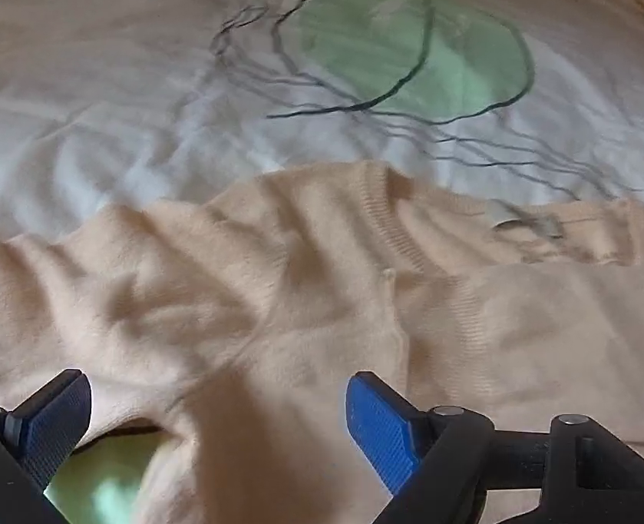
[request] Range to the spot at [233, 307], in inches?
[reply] 9.5in
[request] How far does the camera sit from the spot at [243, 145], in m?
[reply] 0.342m
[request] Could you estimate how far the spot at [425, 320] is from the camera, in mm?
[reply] 261mm
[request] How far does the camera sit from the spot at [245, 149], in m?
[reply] 0.341m
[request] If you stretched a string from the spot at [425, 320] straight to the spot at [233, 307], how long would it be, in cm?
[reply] 8.8cm
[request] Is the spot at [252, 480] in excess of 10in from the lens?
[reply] no
